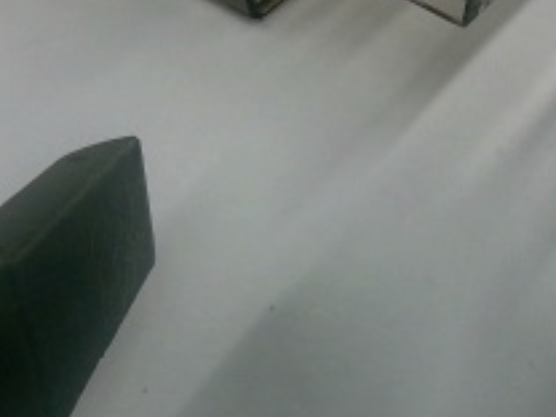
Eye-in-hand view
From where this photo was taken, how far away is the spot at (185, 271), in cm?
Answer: 12.9 cm
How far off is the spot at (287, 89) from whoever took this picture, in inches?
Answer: 6.1 in
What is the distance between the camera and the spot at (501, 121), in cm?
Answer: 13.6 cm
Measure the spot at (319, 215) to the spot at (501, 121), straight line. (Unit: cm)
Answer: 5.1 cm
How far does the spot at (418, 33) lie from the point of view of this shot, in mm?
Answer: 158 mm
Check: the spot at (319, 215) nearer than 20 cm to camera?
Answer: yep
